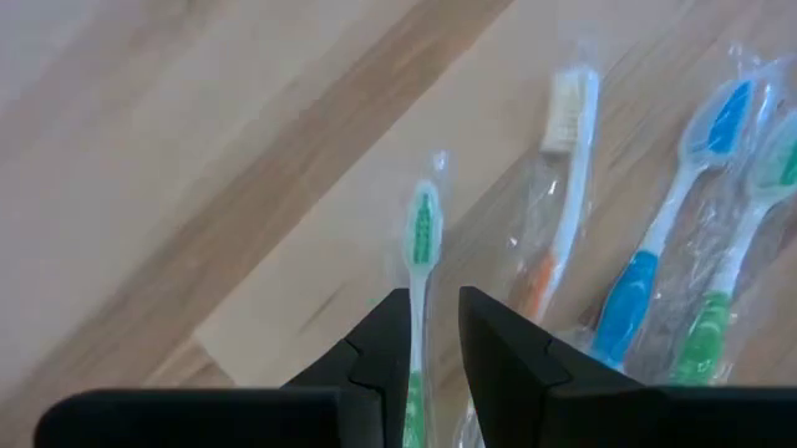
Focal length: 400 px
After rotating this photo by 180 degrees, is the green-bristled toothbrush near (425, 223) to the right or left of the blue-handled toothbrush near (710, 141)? right
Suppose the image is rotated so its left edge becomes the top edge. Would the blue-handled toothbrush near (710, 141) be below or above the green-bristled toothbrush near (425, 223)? below
